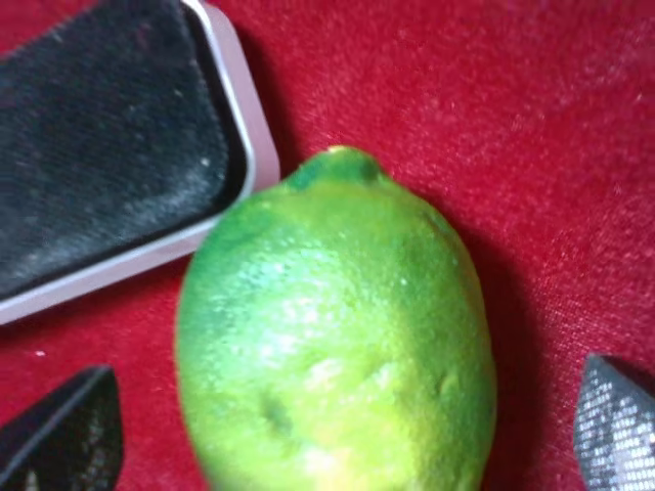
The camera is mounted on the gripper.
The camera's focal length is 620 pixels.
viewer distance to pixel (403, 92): 0.150 m
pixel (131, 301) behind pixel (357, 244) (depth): 0.073 m
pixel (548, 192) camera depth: 0.142 m
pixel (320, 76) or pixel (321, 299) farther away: pixel (320, 76)
